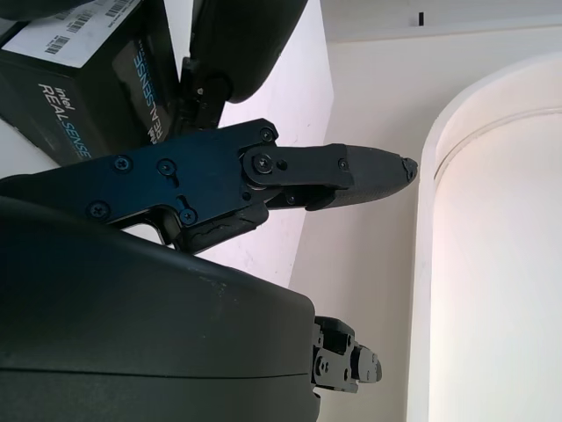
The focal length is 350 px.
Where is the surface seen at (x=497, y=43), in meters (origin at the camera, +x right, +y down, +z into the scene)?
(0.652, -0.525, 1.066)

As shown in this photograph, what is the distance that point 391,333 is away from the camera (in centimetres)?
77.4

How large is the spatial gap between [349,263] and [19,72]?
79.0 centimetres

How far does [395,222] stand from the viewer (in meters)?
0.89

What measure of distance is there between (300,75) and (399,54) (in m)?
0.62

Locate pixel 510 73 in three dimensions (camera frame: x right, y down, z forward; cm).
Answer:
(55.9, -34.8, 86.0)

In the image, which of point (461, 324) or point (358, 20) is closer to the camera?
point (461, 324)

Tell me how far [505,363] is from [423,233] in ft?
1.00

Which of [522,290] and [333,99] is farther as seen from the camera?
[333,99]

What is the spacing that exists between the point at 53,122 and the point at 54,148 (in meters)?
0.03

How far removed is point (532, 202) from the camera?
84.3 cm

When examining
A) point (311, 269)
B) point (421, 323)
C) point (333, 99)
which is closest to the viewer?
point (421, 323)

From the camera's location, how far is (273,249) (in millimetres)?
659

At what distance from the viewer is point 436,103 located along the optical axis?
3.418 feet

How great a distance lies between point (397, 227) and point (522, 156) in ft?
1.30

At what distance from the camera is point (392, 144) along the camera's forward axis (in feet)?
3.33

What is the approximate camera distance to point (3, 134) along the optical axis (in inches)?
7.77

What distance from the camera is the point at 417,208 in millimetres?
808

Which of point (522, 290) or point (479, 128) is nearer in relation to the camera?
point (522, 290)

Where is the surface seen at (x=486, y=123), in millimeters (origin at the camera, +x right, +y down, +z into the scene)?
(567, -254, 982)

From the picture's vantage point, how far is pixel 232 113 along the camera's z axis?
1.520ft

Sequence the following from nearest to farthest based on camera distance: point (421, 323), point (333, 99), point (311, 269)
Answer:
1. point (421, 323)
2. point (311, 269)
3. point (333, 99)

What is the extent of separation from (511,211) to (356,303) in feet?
1.48
